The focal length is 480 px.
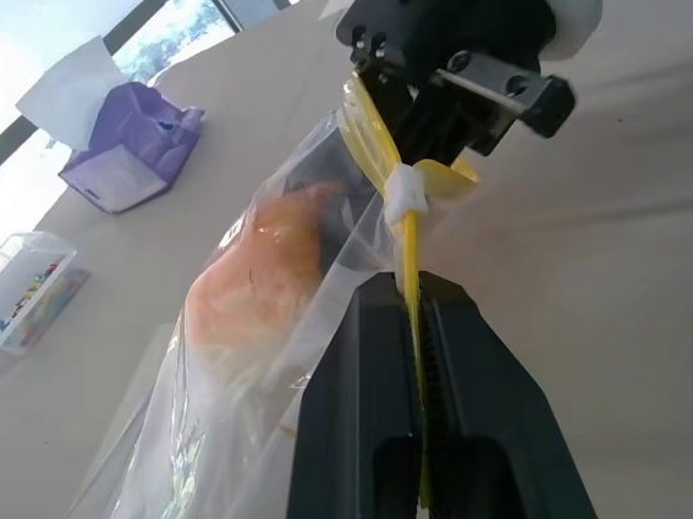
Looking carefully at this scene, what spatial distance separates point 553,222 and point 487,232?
28 millimetres

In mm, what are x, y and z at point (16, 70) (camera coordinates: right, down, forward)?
(-516, -297, 746)

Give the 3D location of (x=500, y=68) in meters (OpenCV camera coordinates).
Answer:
(0.040, -0.049, 0.122)

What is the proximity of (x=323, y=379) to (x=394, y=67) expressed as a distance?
4.40 inches

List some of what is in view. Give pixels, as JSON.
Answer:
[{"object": "round orange-yellow bun", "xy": [259, 276]}]

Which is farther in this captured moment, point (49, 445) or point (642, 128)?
point (49, 445)

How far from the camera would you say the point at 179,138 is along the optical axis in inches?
18.31

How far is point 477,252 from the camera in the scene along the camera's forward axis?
0.210 meters

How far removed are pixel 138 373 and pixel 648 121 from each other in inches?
11.88

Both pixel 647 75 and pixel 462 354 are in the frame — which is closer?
pixel 462 354

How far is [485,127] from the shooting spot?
15.6cm

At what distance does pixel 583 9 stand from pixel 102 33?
92.9 centimetres

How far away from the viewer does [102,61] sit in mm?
464

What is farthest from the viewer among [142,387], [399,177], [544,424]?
[142,387]

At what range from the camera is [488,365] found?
0.220 feet

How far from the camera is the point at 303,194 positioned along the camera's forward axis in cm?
16.1

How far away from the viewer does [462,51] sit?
0.448ft

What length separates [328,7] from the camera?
547 mm
